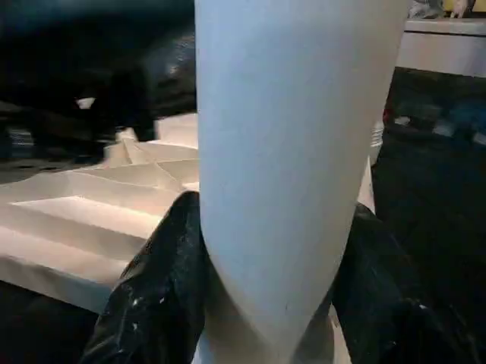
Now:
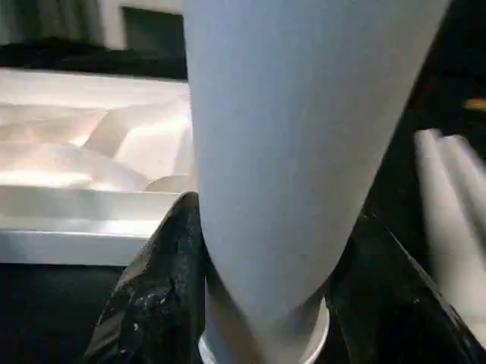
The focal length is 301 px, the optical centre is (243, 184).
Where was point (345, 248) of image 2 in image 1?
on the gripper
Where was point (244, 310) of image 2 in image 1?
moved
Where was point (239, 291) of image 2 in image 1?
moved
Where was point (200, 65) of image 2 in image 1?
moved
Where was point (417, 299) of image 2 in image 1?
on the gripper
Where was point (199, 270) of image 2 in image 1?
on the gripper
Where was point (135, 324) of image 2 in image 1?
on the gripper
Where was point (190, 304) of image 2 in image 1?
on the gripper
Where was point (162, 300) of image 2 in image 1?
on the gripper
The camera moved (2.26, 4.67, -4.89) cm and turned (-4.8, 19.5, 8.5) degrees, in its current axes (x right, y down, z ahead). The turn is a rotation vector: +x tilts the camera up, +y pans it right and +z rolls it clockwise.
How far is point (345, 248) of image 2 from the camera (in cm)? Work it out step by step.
In image 1: it moves with the camera, so can't triangulate
Estimated depth ≈ 7.3 cm
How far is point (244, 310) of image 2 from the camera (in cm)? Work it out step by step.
In image 1: it moved, so can't triangulate
Estimated depth ≈ 7.8 cm
